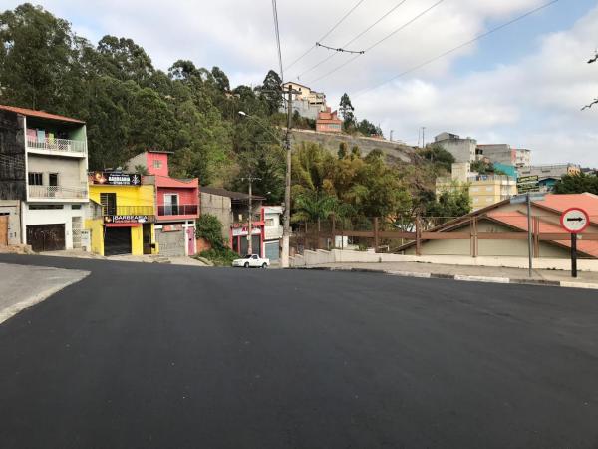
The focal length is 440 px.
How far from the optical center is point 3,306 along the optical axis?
25.8ft

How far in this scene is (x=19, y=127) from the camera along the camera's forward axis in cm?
3106

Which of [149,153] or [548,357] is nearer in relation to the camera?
[548,357]

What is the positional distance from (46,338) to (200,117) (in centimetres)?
6147

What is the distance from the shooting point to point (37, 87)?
38031 millimetres

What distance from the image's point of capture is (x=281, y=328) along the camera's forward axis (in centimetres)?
626

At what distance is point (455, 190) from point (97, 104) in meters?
42.0

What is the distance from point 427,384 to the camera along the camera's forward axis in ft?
14.2

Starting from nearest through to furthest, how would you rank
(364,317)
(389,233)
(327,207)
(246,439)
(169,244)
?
(246,439) → (364,317) → (389,233) → (327,207) → (169,244)

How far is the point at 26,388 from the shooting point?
4141 millimetres

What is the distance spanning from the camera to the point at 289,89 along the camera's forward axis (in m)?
25.6

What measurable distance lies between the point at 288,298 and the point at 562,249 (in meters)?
11.6

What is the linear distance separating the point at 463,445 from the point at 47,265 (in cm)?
1675

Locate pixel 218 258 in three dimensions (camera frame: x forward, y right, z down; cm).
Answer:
(4272, -787, 337)

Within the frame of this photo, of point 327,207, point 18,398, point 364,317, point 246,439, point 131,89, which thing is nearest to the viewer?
point 246,439

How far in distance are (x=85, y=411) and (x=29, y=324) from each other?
363 cm

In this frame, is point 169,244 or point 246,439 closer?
point 246,439

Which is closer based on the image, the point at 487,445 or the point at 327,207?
the point at 487,445

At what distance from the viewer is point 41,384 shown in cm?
423

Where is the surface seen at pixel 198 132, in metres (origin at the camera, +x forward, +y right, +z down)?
(60.09, -13.82, -12.72)

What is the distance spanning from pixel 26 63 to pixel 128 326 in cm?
3848

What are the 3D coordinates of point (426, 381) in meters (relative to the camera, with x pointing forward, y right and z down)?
(4.42, 1.29, 1.59)

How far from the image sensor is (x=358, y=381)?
14.3 feet
